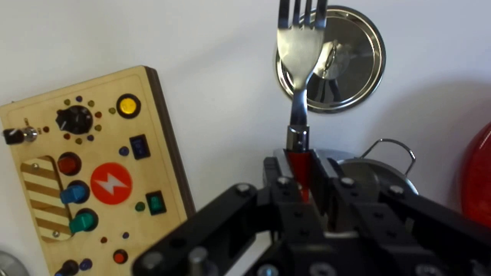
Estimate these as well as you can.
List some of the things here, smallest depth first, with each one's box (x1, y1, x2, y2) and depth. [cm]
- metal pot lid: [339, 158, 419, 198], 20.7 cm
- metal pot: [318, 139, 418, 196], 20.7 cm
- metal pot lid: [275, 6, 386, 113], 26.3 cm
- wooden busy board: [0, 66, 194, 276], 26.8 cm
- round metal object: [24, 127, 38, 142], 27.1 cm

